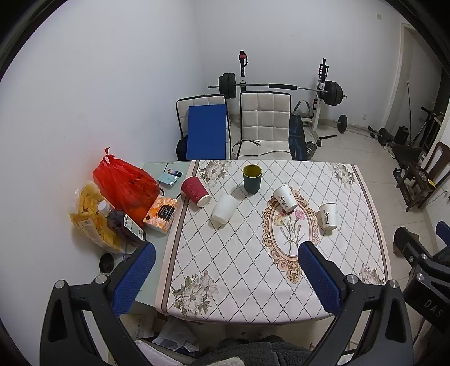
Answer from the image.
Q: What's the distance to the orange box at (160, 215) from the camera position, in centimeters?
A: 62.8 centimeters
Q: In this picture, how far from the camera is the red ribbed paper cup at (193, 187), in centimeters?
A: 68.1 centimeters
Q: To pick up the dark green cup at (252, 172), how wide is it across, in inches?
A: 2.7 inches
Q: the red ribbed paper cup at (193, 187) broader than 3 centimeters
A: yes
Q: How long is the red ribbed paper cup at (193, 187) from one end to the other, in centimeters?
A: 13.4 centimeters
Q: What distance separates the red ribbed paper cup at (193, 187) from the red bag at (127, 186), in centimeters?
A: 27.1 centimeters
